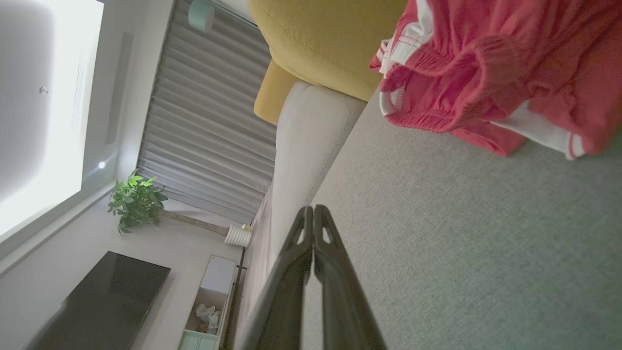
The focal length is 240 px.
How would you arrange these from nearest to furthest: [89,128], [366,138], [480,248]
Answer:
[480,248] < [366,138] < [89,128]

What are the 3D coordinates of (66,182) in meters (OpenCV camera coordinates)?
(-3.148, -0.157, 2.956)

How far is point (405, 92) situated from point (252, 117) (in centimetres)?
383.2

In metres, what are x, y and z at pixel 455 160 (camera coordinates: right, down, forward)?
(0.113, -0.026, 0.186)

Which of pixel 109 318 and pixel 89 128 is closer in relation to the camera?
pixel 109 318

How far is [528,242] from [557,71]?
90 mm

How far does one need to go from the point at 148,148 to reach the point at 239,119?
153.5cm

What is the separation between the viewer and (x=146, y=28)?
304.4 centimetres

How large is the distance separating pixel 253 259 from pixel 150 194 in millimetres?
1819

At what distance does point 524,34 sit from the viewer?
102 millimetres

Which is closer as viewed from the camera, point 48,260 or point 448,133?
point 448,133

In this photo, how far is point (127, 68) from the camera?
3139 millimetres

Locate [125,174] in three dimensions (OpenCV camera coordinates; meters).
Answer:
(-3.057, -0.320, 3.862)

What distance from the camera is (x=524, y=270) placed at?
0.125 meters

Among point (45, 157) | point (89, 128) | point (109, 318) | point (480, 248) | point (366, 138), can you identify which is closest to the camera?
point (480, 248)

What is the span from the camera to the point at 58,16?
194.9 centimetres

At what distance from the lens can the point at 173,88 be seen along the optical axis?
11.259 feet

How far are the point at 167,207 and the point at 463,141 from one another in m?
4.518

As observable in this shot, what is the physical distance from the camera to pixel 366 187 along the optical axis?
0.289 meters

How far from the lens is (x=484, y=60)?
0.105 metres

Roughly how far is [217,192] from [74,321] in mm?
2521

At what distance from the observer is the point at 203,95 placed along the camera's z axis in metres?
3.511
